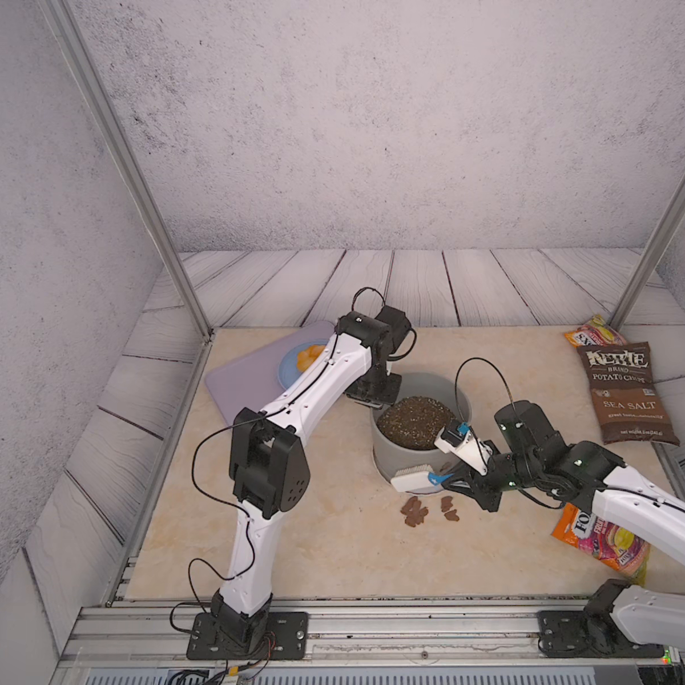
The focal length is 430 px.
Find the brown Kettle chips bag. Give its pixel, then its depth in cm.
(627, 405), 103.4 cm
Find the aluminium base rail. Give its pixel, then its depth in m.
(560, 632), 0.743 m
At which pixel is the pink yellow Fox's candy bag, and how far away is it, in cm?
(615, 547), 81.7 cm
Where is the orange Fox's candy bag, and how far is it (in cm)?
(597, 333), 117.7 cm
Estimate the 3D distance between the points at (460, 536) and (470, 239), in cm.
67.7
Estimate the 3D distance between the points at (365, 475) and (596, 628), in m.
0.492
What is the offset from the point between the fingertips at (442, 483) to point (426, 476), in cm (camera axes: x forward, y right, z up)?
2.0, -2.6, 0.6
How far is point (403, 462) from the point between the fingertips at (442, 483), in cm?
8.6
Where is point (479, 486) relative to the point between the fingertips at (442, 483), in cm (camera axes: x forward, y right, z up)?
-9.7, 4.4, 2.2
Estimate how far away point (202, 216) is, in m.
1.004
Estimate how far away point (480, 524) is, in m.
0.878
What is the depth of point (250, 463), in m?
0.566
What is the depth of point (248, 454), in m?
0.546
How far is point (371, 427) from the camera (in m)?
0.846
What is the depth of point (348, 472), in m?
0.953
